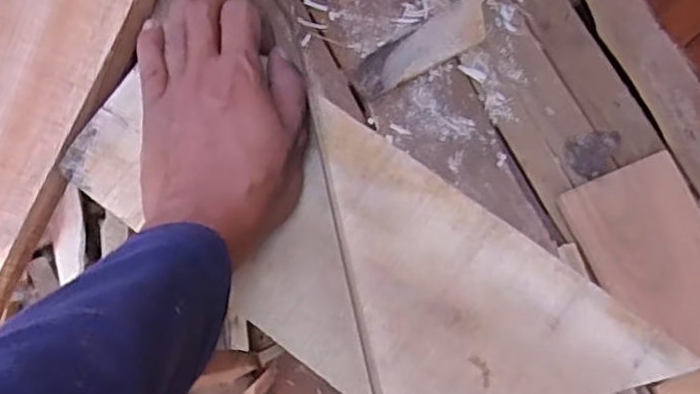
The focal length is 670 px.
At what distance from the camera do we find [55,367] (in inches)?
8.20

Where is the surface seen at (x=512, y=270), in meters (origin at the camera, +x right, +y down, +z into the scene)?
(0.085, 0.038, 0.348)

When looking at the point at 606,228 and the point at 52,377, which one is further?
the point at 606,228

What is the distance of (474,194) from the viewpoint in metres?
1.173

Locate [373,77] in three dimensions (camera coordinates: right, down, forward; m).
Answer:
(0.041, -0.214, 1.198)

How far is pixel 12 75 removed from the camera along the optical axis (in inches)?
15.00

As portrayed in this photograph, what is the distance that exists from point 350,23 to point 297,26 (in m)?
0.097

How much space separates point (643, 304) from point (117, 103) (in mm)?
969

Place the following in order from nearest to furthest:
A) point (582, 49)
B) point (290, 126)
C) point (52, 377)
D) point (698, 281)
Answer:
point (52, 377) < point (290, 126) < point (698, 281) < point (582, 49)

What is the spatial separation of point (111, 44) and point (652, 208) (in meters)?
0.989

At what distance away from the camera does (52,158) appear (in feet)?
1.222

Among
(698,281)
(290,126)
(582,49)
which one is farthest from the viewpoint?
(582,49)

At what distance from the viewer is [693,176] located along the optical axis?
121.2cm

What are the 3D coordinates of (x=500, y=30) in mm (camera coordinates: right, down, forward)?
(277, -307, 1228)

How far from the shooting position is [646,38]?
4.052ft

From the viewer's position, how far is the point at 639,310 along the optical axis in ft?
3.569

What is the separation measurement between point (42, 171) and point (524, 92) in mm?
974

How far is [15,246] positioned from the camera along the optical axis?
366mm

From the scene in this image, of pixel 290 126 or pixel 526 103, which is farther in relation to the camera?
pixel 526 103

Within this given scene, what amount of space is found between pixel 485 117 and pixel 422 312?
896 mm

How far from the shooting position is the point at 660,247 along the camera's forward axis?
1.111m

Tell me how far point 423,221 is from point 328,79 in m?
0.883

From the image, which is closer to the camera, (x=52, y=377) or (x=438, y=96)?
(x=52, y=377)
